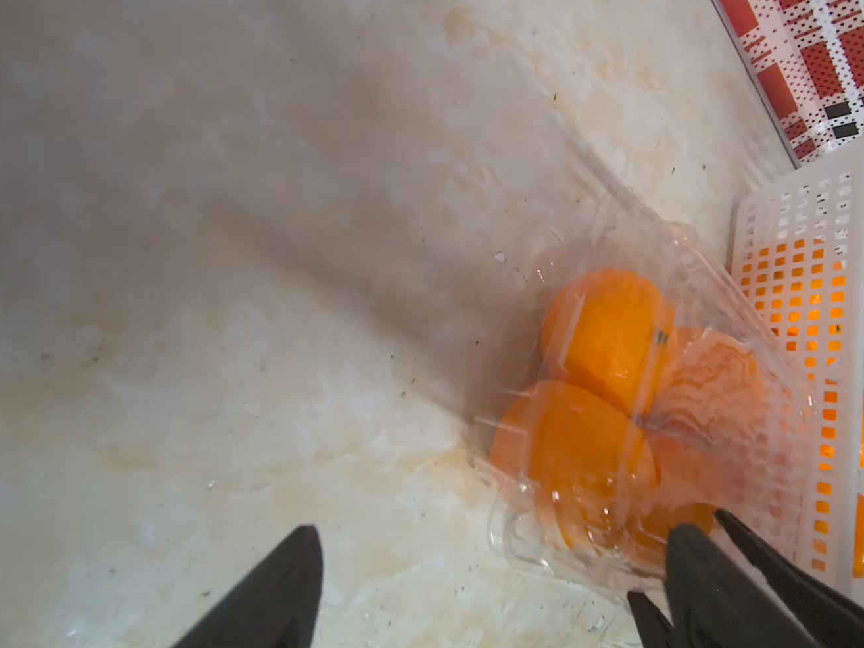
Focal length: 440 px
Q1. To reach the white basket located at x=838, y=250, which way would the orange located at x=611, y=316 need to slide across the image, right or left?
A1. Right

Q2. Using the orange located at x=611, y=316 as the baseline, is the white basket located at x=838, y=250 farther from the camera or closer to it?
A2. Farther

